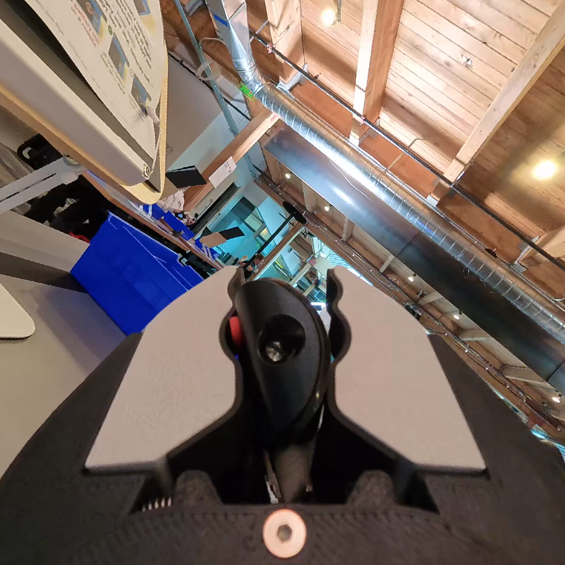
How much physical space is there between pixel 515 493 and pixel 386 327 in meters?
0.045

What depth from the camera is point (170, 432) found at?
0.216 ft

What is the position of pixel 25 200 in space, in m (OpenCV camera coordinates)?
(-0.219, -0.067, 0.298)

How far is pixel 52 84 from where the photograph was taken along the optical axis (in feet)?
0.679

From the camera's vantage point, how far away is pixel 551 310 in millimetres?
3581

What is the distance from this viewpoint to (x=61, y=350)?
321 millimetres

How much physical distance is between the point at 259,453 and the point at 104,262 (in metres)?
0.462

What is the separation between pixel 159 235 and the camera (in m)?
2.965

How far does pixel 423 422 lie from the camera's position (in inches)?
2.64

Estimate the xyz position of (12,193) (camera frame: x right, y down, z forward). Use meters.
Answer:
(-0.231, -0.074, 0.300)

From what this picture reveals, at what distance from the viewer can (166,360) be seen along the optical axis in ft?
0.272

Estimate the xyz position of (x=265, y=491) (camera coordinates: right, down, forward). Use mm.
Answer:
(-4, 53, 84)

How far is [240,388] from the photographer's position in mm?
75

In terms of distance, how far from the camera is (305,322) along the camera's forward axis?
9.2 cm
